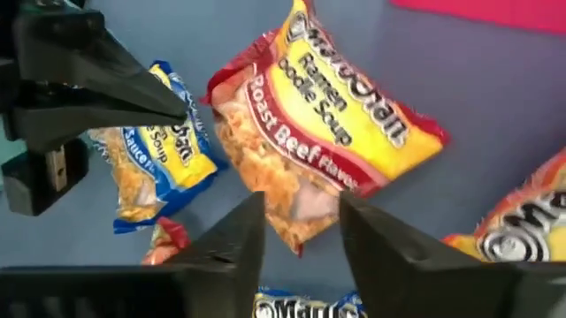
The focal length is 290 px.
<question>Pick the item nearer the photo's right edge: the blue-and-yellow packet located at x=159, y=159 or the red-and-yellow roast beef packet located at x=327, y=151?</question>
<answer>The red-and-yellow roast beef packet</answer>
<question>Should a gripper that must stay clear of the blue-and-yellow packet located at x=159, y=159 avoid moving right from the red-and-yellow roast beef packet located at x=327, y=151, as seen by the camera?</question>
<answer>No</answer>
<question>If the blue-and-yellow packet located at x=159, y=159 is ranked as less distant from the camera than the red-and-yellow roast beef packet located at x=327, y=151, is that ranking correct or wrong?</question>
<answer>Wrong</answer>
